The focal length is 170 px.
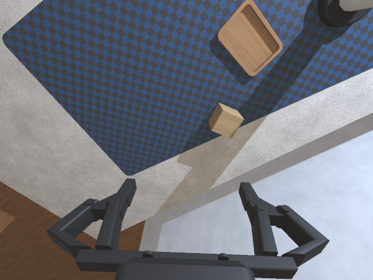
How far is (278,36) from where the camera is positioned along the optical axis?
1.036 feet

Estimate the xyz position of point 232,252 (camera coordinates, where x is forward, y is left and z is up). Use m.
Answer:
(0.549, -0.149, -0.366)

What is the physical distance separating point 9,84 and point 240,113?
50.2 centimetres

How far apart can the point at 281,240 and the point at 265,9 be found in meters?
0.579

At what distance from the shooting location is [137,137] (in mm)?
419

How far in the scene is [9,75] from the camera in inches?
13.58

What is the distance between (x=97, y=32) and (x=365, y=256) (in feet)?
2.419

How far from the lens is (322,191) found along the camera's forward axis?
53.0 centimetres

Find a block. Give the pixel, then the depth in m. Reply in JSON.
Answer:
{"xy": [225, 121], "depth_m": 0.346}

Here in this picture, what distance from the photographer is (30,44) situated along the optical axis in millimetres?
317

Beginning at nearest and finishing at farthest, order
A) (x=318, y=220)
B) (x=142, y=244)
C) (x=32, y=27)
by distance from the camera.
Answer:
(x=32, y=27)
(x=318, y=220)
(x=142, y=244)

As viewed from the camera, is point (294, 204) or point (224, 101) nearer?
point (224, 101)

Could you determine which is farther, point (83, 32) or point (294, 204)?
point (294, 204)

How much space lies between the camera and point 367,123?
1.991ft

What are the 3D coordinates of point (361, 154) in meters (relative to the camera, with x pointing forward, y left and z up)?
(0.544, -0.566, -0.046)

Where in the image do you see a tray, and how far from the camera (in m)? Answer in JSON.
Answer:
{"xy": [250, 38], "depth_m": 0.315}

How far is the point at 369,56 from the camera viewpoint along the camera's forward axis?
0.334 m

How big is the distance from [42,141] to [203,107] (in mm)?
409

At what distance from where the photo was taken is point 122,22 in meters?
0.302
